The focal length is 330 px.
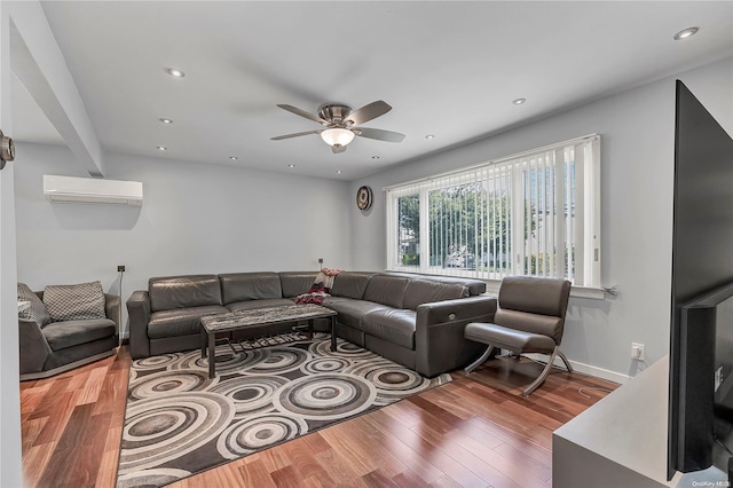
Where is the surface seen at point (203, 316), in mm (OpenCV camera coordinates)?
(-1885, 840, 3756)

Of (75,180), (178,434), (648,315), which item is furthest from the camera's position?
(75,180)

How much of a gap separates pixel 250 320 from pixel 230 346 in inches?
25.4

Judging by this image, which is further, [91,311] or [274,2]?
[91,311]

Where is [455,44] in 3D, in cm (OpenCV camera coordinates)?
(56, -125, 204)

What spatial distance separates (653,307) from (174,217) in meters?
5.47

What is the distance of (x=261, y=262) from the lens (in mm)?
5363

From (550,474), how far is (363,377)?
1.61m

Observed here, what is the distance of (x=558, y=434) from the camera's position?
0.79m

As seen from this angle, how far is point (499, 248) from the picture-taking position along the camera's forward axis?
370 centimetres

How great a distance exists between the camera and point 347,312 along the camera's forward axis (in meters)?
4.00

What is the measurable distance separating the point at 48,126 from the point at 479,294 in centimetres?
479

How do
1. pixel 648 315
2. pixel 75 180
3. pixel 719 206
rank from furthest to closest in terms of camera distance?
pixel 75 180, pixel 648 315, pixel 719 206

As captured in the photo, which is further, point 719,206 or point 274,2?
point 274,2

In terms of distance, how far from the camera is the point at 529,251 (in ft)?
11.1

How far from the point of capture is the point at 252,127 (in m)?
3.41

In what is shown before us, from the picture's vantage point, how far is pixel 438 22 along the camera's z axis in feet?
6.04

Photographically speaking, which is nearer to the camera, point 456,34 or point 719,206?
point 719,206

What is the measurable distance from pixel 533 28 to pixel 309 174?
4.26 m

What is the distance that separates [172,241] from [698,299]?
17.1 ft

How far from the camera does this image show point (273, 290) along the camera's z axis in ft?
16.4

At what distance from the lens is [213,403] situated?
2.53 m

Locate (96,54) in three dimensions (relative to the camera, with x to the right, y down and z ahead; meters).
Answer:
(-1.74, -1.22, 2.10)
